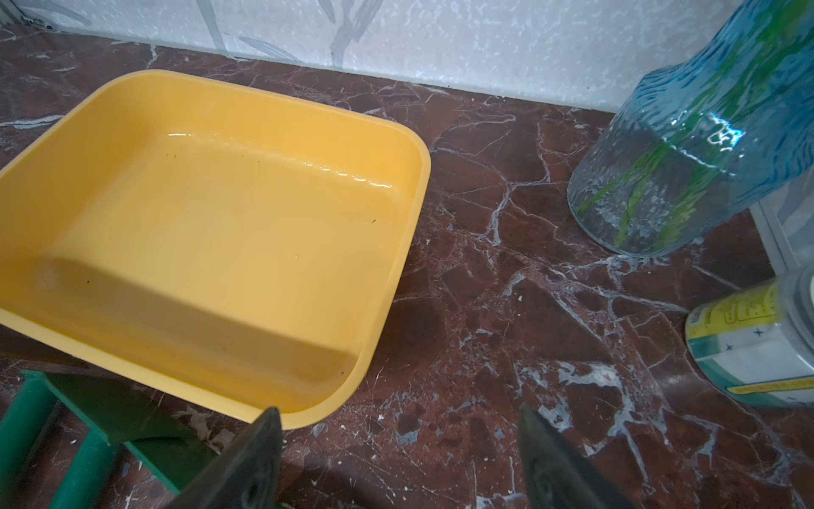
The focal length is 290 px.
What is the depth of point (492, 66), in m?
0.413
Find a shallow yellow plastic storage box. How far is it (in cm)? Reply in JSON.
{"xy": [210, 211], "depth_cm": 31.0}
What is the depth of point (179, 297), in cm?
26.9
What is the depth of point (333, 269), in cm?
28.1
